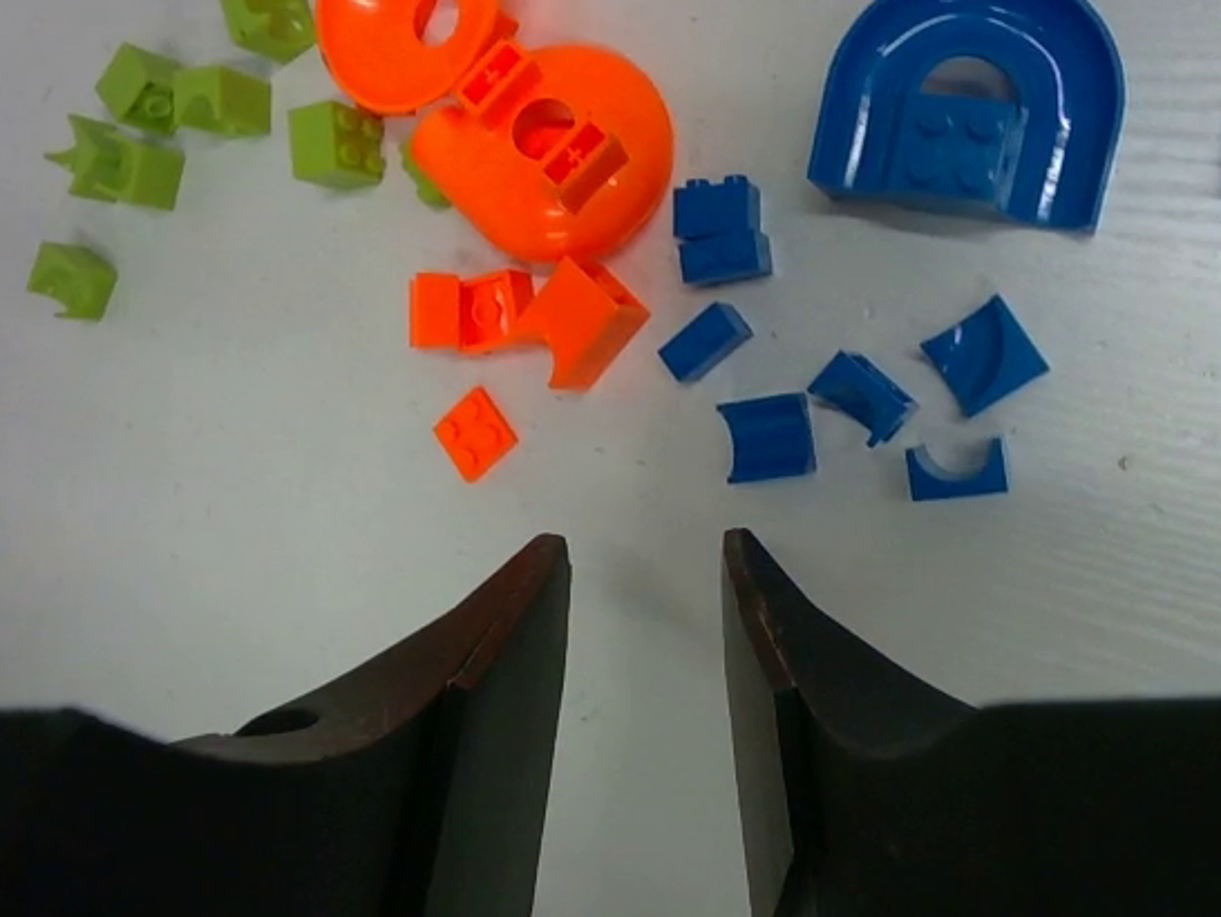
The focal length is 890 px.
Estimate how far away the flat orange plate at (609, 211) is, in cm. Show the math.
Physical size ≈ 4.6 cm
Edges: (477, 227), (637, 67)
Apparent size = sqrt((637 - 477)^2 + (227 - 67)^2) = 226 px
Depth = focal length * physical size / apparent size = 890 * 4.6 / 226 = 18.1 cm
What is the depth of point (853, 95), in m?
0.151
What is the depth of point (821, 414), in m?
0.172
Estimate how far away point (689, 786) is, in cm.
18.7
